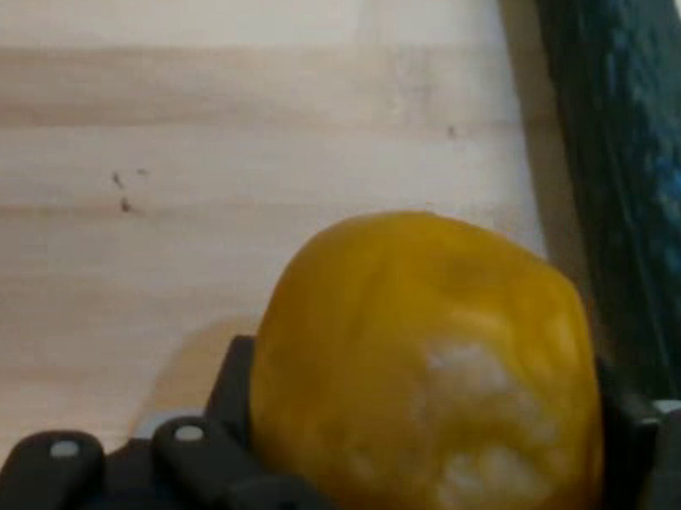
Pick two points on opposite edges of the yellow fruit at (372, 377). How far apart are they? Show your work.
Physical size ≈ 4.8 cm
Edges: (252, 377), (595, 377)
Size in the image = 595 - 252 = 343 px
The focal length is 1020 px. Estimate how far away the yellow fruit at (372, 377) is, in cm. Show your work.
Distance = focal length * physical size / size in the image = 1020 * 4.8 / 343 = 14.3 cm
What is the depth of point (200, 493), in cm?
12.0
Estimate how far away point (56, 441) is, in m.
0.135
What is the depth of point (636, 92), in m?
0.272
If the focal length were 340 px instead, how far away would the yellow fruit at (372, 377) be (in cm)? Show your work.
Distance = focal length * physical size / size in the image = 340 * 4.8 / 343 = 4.8 cm
